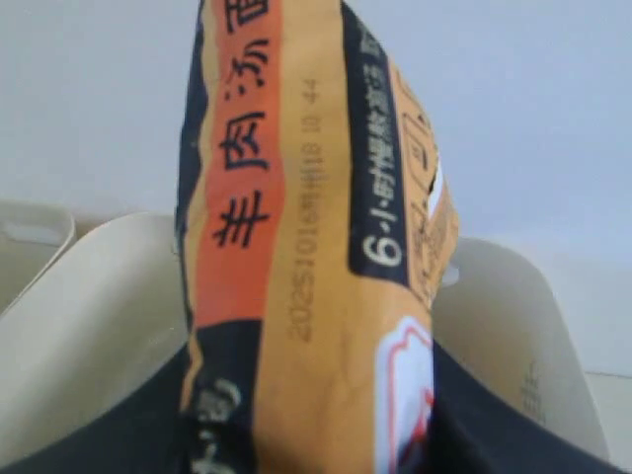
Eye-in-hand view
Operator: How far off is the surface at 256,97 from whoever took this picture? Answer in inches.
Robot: Approximately 3.2 in.
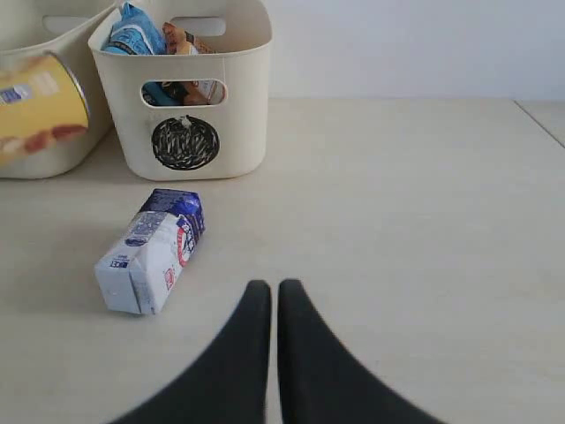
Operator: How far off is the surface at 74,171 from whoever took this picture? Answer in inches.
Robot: Approximately 19.5 in.
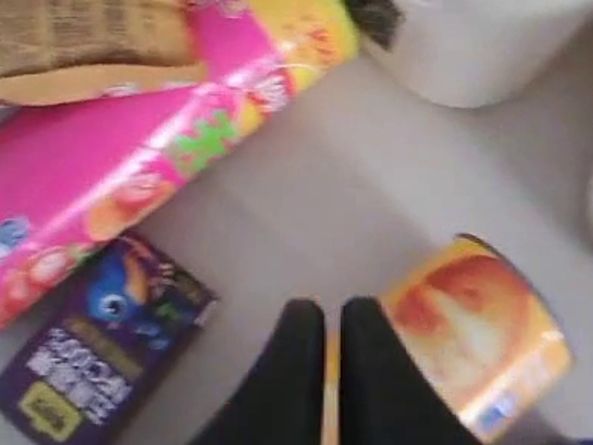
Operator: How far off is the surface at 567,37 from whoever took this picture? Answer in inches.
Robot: Approximately 11.3 in.
